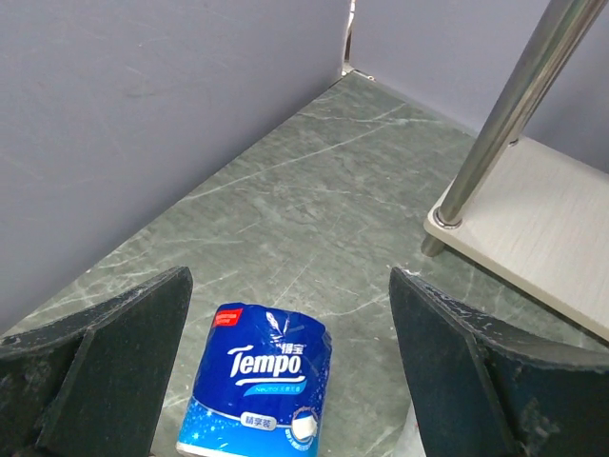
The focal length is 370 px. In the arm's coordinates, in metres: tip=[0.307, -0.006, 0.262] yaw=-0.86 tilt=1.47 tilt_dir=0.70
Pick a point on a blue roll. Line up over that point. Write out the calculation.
Blue roll: at (261, 383)
Going straight down, the gripper lands at: (293, 373)
Gap right in the image ≈ -0.024 m
Gap up in the image ≈ -0.007 m
Image right, in the arm's axes = (cos(yaw), sin(yaw)) = (cos(-0.86), sin(-0.86)) = (0.652, -0.758)
Image up, in the arm's axes = (-sin(yaw), cos(yaw)) = (0.758, 0.652)
Move = gap right × image right + gap up × image up = -0.024 × (0.652, -0.758) + (-0.007) × (0.758, 0.652) = (-0.021, 0.014) m
New position = tip + move = (0.307, -0.006) + (-0.021, 0.014) = (0.286, 0.008) m
Distance to move = √((-0.021)² + 0.014²) = 0.025 m
Lined up to begin with (within 0.02 m)? 0.025 ≥ 0.02, so no
